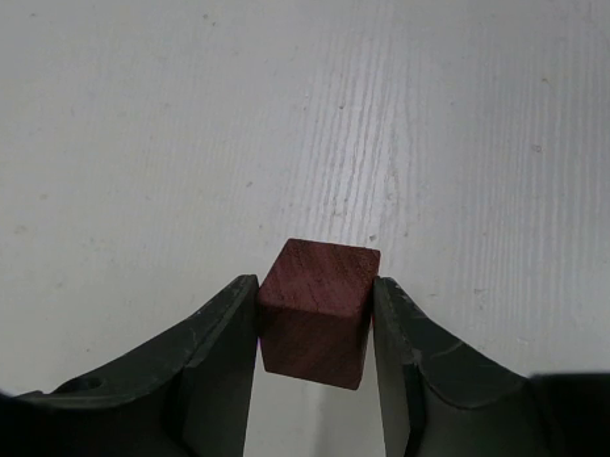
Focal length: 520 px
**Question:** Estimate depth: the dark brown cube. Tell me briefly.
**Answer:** It's roughly 140 mm from the lens.

